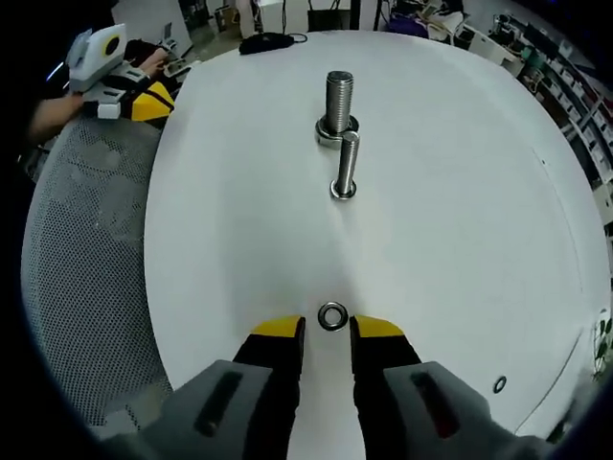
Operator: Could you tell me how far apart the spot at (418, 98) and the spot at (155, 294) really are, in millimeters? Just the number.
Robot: 367
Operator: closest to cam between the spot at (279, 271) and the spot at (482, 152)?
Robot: spot at (279, 271)
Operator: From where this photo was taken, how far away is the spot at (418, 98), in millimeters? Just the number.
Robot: 203
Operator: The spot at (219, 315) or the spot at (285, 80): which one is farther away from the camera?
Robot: spot at (285, 80)
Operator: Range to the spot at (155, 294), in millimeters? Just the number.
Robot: 130
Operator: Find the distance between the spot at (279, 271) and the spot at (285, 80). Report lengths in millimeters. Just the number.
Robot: 248
